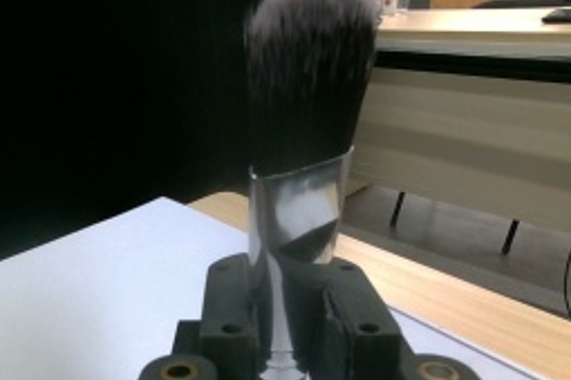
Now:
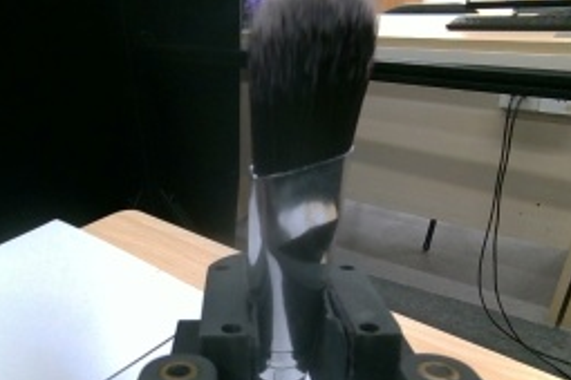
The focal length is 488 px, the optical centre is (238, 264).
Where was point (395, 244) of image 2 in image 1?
[472, 245]
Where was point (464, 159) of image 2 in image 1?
[555, 158]
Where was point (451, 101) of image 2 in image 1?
[544, 98]
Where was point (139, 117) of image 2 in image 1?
[228, 110]
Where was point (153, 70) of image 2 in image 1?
[243, 65]
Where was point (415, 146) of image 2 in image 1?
[501, 144]
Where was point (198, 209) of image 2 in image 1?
hidden
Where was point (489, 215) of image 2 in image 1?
out of view
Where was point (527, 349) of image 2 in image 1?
out of view
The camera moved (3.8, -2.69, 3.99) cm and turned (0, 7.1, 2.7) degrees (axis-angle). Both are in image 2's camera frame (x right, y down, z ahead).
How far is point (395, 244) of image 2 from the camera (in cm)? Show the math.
Same point in image 1: (472, 245)
Lens distortion: small
With the camera's turn undone = (472, 245) rotated by (0, -7.1, -2.7) degrees = (400, 237)
Parallax in y = 237 - 244 = -7 px, too small to triangulate
Depth by eye ≈ 179.8 cm
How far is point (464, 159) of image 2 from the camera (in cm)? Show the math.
Same point in image 1: (555, 158)
Lens distortion: small
With the camera's turn undone = (555, 158) rotated by (0, -7.1, -2.7) degrees = (470, 153)
Parallax in x = 470 - 464 = 6 px, too small to triangulate
Depth by eye ≈ 127.4 cm
